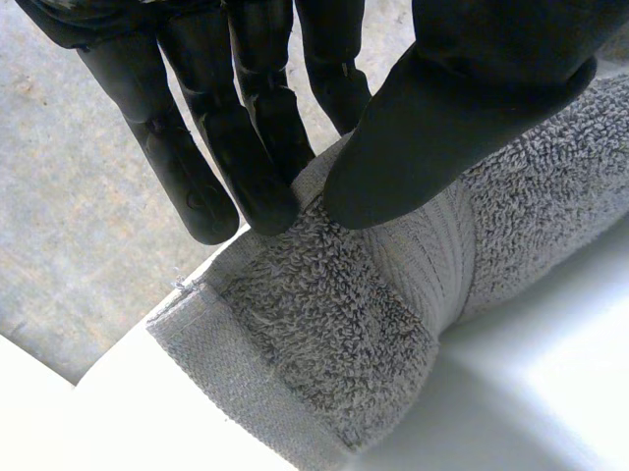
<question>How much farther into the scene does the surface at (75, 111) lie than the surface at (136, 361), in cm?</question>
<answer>8.8 centimetres</answer>
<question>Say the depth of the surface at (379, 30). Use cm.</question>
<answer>82.3 centimetres</answer>
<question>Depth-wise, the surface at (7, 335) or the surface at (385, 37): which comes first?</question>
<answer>the surface at (7, 335)</answer>
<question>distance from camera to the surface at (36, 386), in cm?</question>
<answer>60.9 centimetres</answer>
